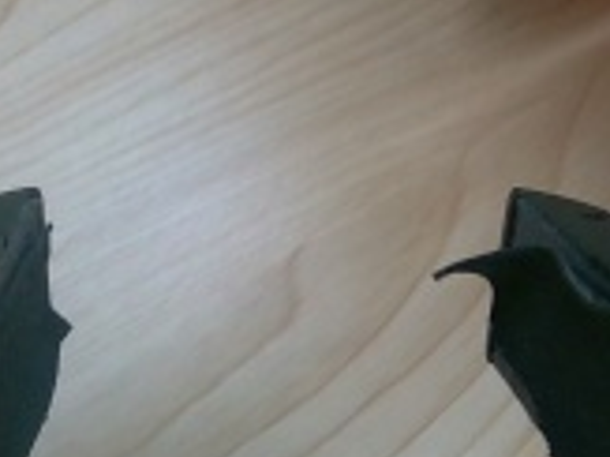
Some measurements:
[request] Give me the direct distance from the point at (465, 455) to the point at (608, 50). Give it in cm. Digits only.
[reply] 13.2
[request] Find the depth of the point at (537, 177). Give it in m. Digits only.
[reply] 0.214
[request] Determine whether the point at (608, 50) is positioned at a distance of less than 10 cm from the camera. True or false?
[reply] false
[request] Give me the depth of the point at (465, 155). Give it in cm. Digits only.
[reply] 21.1
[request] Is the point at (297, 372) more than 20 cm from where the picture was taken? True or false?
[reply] false
